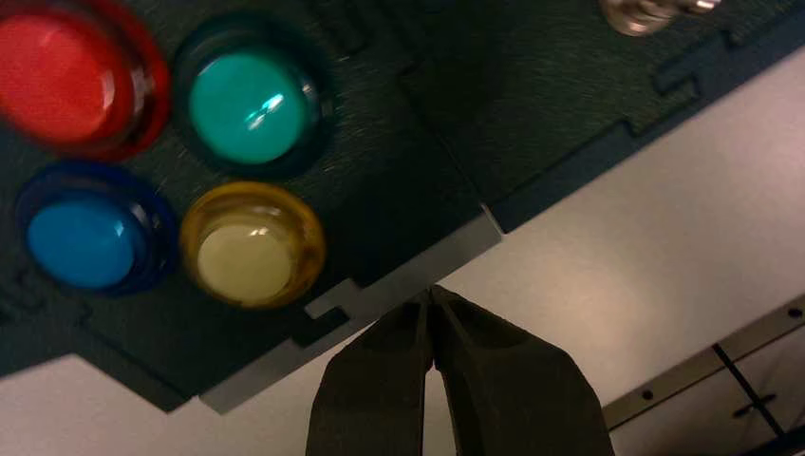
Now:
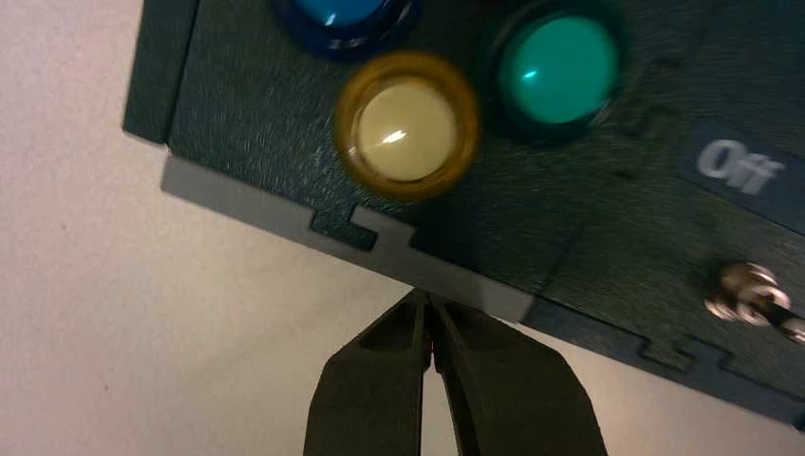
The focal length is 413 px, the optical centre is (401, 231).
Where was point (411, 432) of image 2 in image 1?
on the gripper
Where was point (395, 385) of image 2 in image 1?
on the gripper
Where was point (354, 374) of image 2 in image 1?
on the gripper
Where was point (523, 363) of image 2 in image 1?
on the gripper
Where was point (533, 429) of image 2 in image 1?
on the gripper
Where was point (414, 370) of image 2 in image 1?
on the gripper
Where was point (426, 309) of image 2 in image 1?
on the gripper
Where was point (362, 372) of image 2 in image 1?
on the gripper
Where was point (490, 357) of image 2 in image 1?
on the gripper
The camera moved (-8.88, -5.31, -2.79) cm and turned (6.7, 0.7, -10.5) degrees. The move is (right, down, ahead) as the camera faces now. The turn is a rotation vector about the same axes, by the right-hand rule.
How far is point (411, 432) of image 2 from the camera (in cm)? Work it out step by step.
Match in image 1: it moves with the camera, so can't triangulate
Depth: about 6.8 cm
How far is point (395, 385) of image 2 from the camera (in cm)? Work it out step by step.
Match in image 1: it moves with the camera, so can't triangulate
Depth: about 7.5 cm
